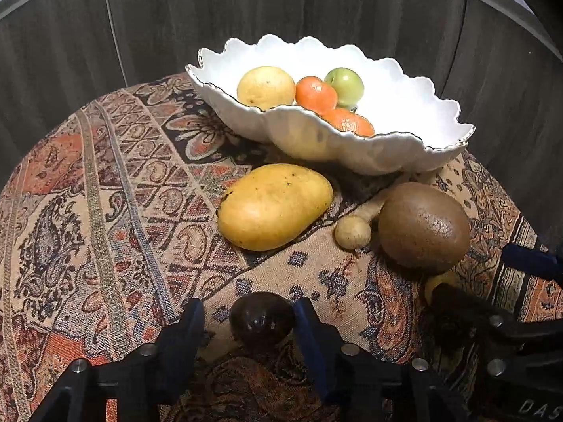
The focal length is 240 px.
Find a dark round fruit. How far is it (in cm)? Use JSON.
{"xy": [261, 318], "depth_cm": 10.2}
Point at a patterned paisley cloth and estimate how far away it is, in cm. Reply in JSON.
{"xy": [105, 236], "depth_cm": 15.0}
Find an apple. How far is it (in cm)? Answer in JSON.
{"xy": [345, 81], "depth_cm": 20.6}
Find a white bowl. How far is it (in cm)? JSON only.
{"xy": [419, 131], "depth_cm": 19.8}
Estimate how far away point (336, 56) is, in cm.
25.7
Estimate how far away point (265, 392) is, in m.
0.101
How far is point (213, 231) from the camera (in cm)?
15.1
